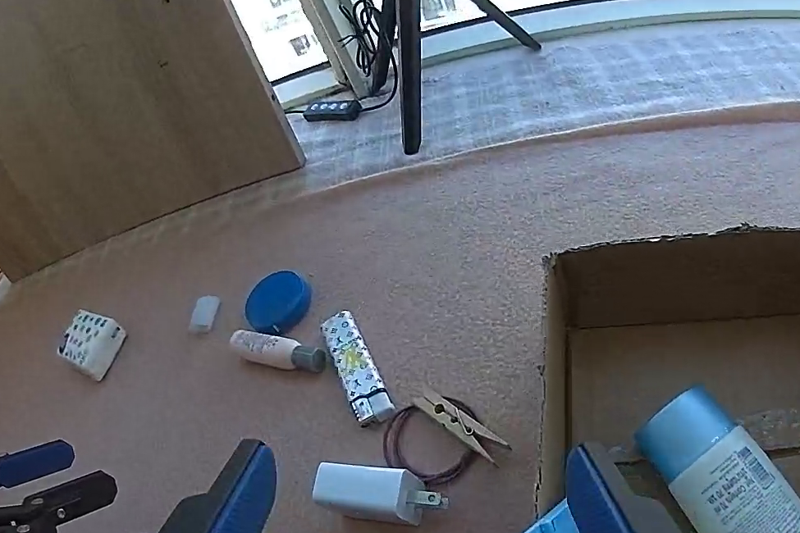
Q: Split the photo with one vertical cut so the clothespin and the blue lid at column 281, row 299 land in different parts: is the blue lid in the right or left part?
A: left
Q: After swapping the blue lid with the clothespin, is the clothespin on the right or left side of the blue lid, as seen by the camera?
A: left
